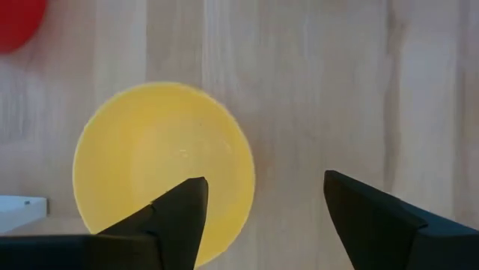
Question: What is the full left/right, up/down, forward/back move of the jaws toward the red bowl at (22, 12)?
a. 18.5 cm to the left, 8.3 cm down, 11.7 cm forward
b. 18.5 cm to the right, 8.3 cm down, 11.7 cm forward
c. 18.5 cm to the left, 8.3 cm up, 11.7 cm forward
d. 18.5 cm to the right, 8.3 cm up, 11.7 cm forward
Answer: c

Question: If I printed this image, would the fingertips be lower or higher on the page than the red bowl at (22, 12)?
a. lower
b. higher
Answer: a

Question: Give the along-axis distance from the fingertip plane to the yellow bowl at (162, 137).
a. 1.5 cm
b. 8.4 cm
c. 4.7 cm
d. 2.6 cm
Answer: b

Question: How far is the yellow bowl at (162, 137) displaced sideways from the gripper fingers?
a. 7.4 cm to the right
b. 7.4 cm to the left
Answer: b

